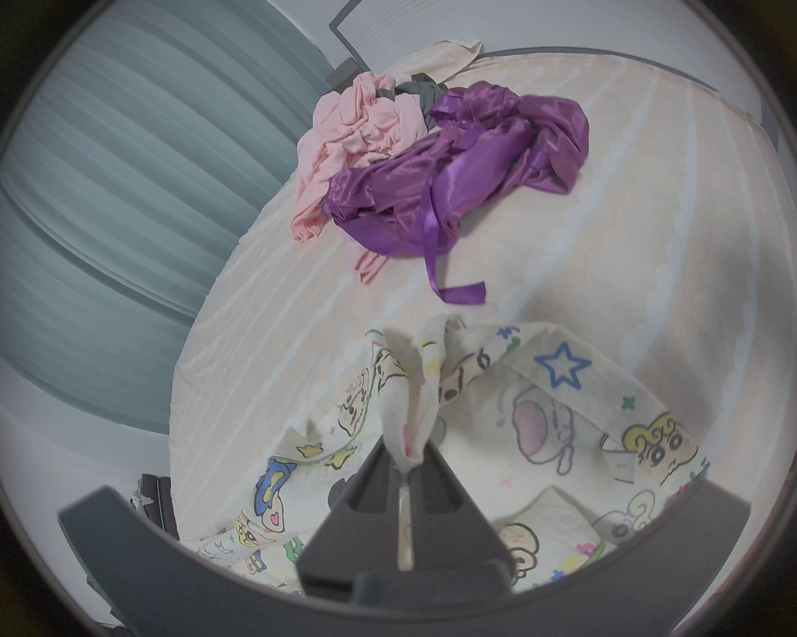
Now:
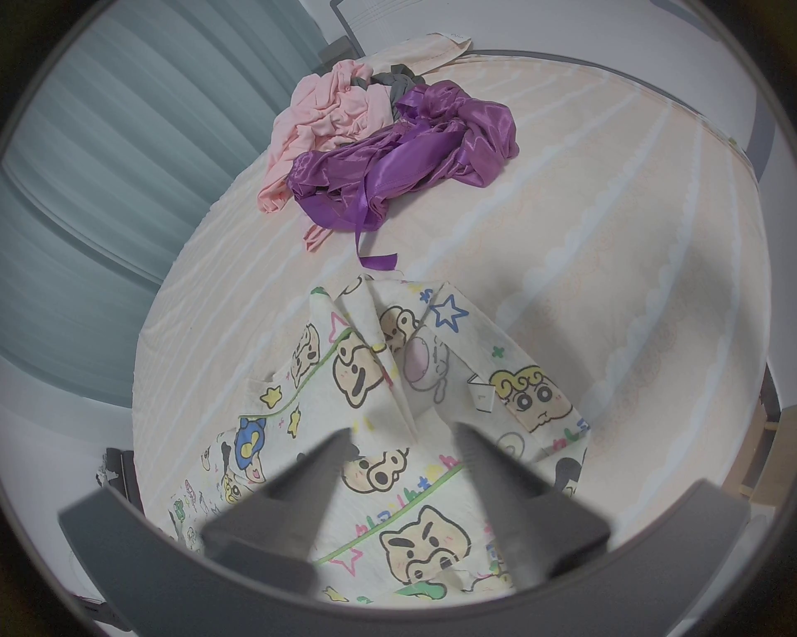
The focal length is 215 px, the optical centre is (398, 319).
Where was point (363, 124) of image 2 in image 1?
[397, 137]
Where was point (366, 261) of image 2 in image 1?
[445, 294]
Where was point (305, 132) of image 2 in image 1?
[336, 150]
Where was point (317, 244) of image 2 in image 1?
[372, 275]
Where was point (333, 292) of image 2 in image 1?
[405, 335]
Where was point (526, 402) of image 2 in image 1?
[659, 455]
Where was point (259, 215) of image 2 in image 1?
[293, 244]
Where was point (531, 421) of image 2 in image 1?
[662, 473]
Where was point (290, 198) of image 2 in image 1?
[327, 223]
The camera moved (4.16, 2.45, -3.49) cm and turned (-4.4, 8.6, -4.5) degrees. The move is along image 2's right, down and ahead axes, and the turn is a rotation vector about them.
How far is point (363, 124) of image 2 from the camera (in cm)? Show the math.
In image 1: (397, 137)
Lens distortion: too large to triangulate
Depth ≈ 29.4 cm
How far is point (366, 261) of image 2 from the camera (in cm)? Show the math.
In image 1: (445, 294)
Lens distortion: small
Without the rotation = (445, 294) rotated by (4.4, -8.6, 4.5) degrees = (415, 280)
Shift in x = 415 - 366 = 49 px
Pixels from centre = 415 - 398 = 17 px
Depth = (focal length * move right - pixels from centre * move ahead) / shift = (215 * 4.16 - 17 * (-3.49)) / 49 = (894.4 - (-59.33)) / 49 = 953.73 / 49 = 19.5 cm
